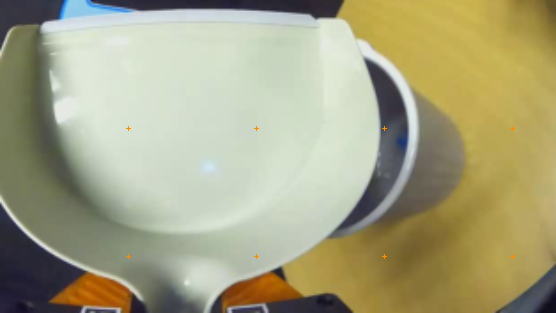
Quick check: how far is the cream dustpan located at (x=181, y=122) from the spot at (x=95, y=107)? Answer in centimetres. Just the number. 4.2
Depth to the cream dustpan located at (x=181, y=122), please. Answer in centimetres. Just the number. 12.4
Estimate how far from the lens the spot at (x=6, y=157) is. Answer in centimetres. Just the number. 7.8
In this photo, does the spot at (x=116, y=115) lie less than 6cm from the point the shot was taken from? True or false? false
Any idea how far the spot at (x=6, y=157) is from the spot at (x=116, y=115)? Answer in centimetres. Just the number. 5.6
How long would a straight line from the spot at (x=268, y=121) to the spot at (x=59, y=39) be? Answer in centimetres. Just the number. 11.6
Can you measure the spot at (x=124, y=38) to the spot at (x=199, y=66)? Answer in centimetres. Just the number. 4.0
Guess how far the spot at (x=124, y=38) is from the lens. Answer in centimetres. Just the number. 11.1
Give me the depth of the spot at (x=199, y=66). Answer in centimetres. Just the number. 12.5
